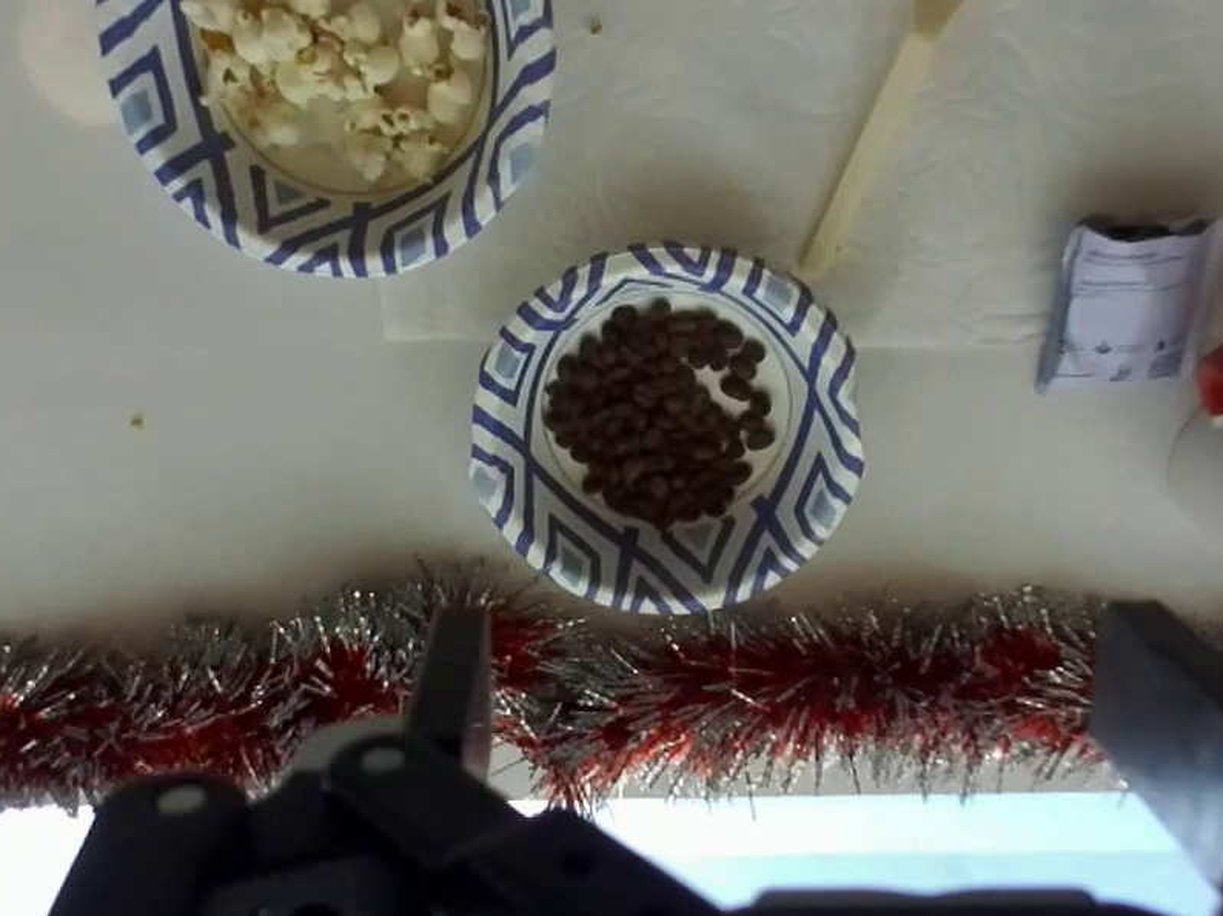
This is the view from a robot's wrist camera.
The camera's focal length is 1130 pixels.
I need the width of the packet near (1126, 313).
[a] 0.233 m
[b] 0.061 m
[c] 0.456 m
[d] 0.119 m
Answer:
b
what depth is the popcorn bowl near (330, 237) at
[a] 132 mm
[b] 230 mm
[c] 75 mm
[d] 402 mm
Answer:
d
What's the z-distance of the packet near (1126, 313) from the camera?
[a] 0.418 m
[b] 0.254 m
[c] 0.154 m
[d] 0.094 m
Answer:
a
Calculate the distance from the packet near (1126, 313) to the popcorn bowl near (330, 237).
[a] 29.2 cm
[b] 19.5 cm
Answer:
a
